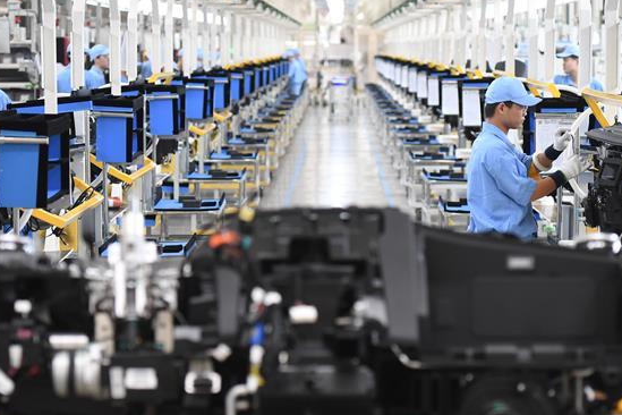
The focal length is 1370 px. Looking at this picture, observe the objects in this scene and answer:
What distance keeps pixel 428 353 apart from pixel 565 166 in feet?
12.0

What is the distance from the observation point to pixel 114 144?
332 inches

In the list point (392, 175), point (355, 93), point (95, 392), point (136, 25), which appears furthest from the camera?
point (355, 93)

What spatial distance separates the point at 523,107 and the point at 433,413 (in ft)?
12.3

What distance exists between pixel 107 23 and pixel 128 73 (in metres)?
16.4

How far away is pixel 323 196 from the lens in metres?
15.7

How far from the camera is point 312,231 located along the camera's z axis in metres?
3.02

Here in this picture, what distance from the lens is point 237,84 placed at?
17.0m

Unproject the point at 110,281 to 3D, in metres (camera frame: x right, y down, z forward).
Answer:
(-0.46, 0.17, 3.16)

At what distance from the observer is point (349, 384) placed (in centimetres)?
287

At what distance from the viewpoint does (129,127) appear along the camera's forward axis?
8.49m

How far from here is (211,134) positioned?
1688 cm

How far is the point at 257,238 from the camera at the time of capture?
9.93 feet

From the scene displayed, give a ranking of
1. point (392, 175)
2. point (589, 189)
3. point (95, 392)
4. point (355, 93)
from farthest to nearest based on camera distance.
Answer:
point (355, 93) → point (392, 175) → point (589, 189) → point (95, 392)

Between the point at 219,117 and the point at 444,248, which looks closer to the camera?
the point at 444,248

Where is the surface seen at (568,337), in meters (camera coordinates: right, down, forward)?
(0.58, 0.29, 3.05)

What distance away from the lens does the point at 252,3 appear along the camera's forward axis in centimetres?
2266

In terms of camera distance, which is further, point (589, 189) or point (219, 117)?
point (219, 117)

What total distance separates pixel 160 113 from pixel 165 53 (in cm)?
539

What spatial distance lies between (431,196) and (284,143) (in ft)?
26.3

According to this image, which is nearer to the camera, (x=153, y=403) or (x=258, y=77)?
(x=153, y=403)

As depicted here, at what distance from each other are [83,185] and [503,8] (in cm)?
1835

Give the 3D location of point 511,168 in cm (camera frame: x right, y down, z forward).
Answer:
(97, -19, 661)
